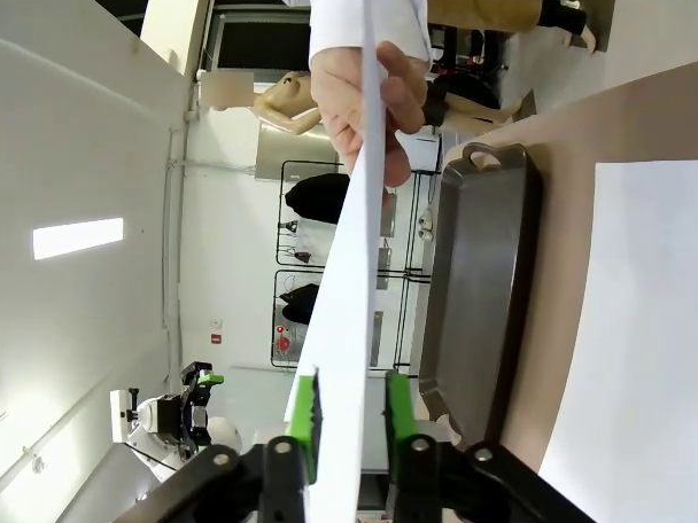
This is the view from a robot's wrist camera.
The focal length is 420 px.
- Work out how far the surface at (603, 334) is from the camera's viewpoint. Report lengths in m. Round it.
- 0.27 metres
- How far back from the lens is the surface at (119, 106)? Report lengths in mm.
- 2678 millimetres
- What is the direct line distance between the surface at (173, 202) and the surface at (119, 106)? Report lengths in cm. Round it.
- 154 centimetres
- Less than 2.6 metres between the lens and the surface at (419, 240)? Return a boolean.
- false
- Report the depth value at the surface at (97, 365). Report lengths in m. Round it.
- 2.65 metres
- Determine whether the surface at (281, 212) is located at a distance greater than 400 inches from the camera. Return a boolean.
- false
